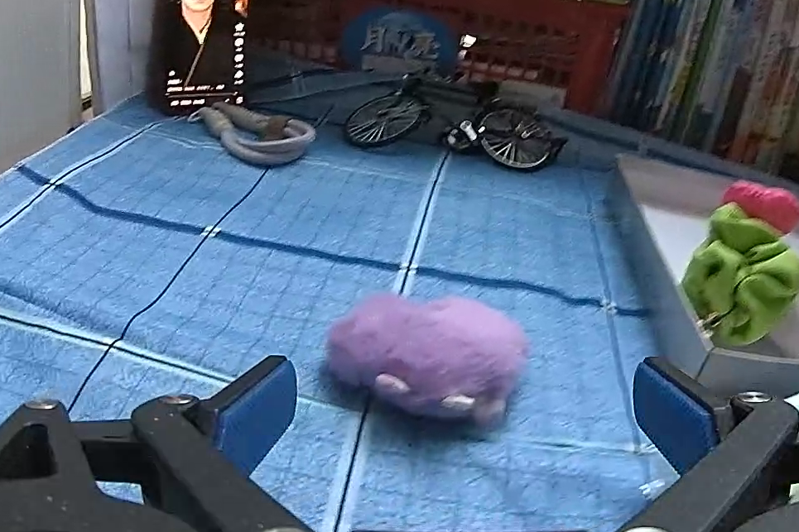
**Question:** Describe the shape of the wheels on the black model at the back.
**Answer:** round, with thin spokes

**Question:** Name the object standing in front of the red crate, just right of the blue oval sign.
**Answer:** a black miniature bicycle

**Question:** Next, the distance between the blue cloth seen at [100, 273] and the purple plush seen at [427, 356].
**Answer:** around 172 millimetres

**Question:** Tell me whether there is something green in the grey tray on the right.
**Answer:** Yes, a bunched-up green item is in the tray.

